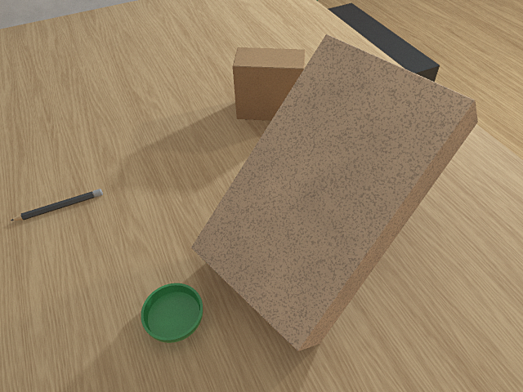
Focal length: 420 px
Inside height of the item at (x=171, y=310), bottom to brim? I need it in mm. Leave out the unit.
9
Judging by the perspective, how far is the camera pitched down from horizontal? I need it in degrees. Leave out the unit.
48
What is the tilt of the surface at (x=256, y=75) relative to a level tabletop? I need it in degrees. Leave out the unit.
90
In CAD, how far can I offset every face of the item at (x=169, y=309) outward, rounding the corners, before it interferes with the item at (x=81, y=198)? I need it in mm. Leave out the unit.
149
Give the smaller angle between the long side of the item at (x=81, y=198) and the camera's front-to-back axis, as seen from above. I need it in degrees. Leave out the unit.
67
